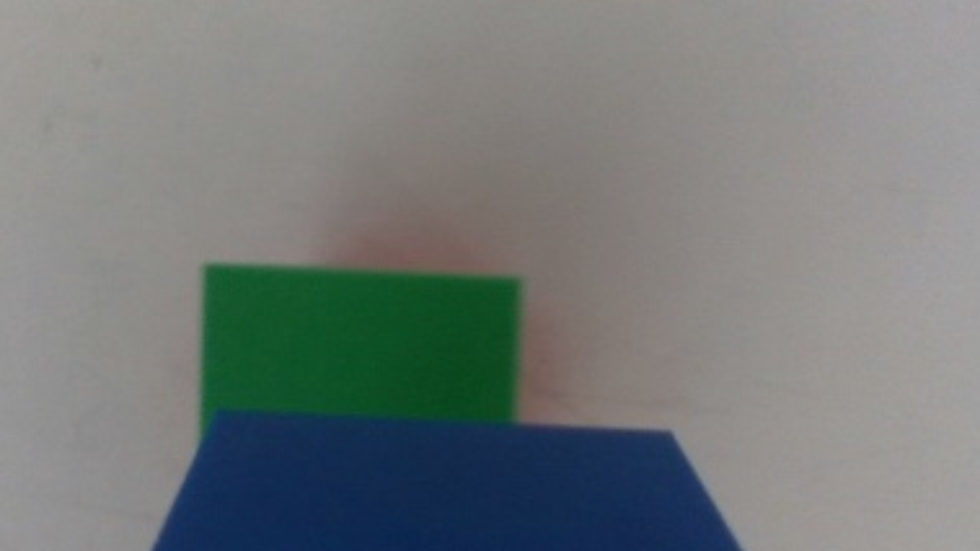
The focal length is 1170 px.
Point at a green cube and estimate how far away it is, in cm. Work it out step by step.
Pixel: (342, 342)
Endpoints: (202, 346), (515, 346)
Span in pixels = 515 - 202 = 313 px
True span: about 5.7 cm
Depth = focal length * true span / span in pixels = 1170 * 5.7 / 313 = 21.3 cm
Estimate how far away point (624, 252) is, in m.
0.270
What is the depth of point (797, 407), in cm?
26.8
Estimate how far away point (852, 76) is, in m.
0.265
